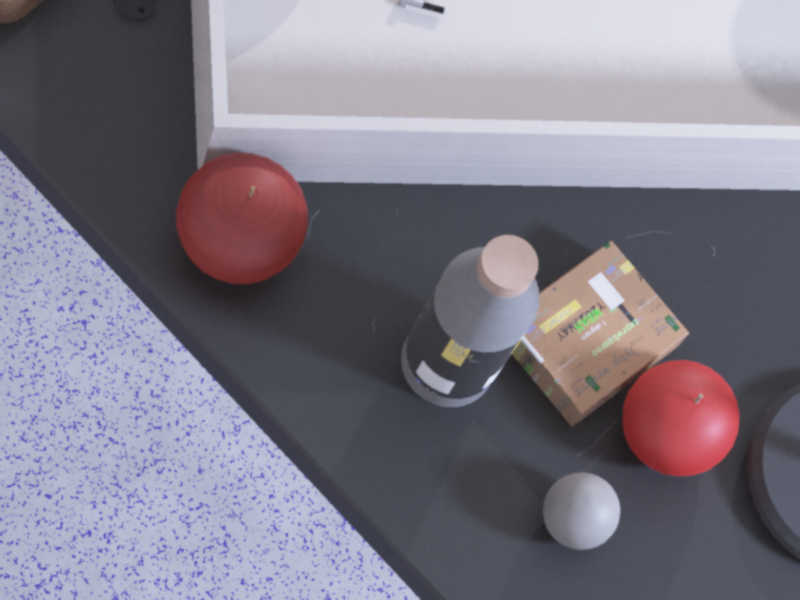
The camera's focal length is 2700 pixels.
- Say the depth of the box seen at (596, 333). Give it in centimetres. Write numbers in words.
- One hundred fifty-four centimetres.
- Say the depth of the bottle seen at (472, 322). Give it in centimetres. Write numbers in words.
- One hundred forty-three centimetres.
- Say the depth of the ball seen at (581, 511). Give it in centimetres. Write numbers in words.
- One hundred forty-eight centimetres.
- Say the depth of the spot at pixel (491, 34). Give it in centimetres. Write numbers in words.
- One hundred sixty-two centimetres.
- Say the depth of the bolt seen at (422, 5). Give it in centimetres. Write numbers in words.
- One hundred sixty-one centimetres.
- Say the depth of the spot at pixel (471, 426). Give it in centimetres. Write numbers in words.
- One hundred fifty-three centimetres.
